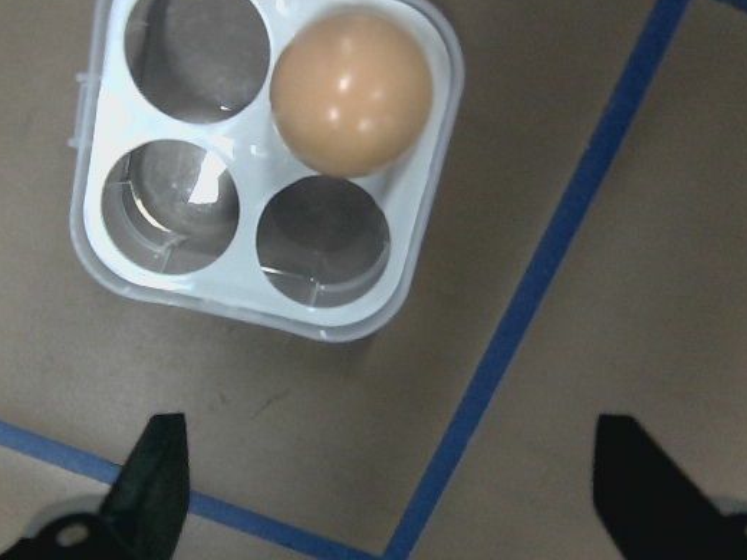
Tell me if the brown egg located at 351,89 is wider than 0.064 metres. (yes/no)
no
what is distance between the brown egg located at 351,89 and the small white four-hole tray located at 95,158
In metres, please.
approximately 0.083 metres
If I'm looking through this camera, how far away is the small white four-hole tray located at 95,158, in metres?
approximately 0.194 metres
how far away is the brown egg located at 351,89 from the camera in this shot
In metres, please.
approximately 0.157 metres
